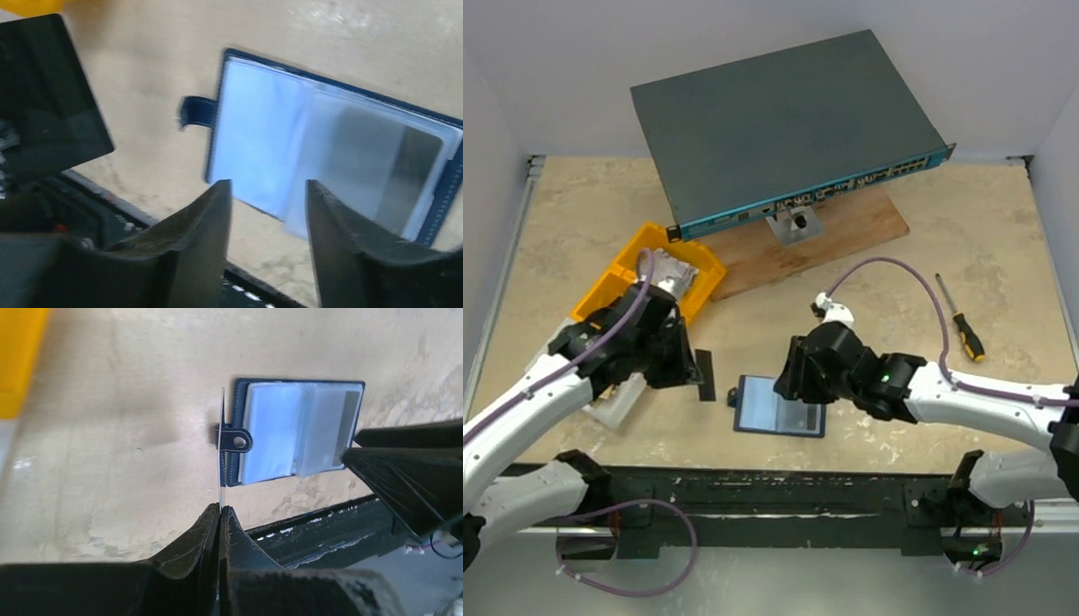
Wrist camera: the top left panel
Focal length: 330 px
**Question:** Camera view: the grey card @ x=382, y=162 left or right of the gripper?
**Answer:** Right.

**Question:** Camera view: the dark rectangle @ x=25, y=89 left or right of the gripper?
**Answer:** Left.

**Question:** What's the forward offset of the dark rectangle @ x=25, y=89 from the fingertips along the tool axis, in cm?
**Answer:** ~5.1 centimeters.

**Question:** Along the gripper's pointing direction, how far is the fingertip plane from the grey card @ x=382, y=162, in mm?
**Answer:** ~29 millimeters.

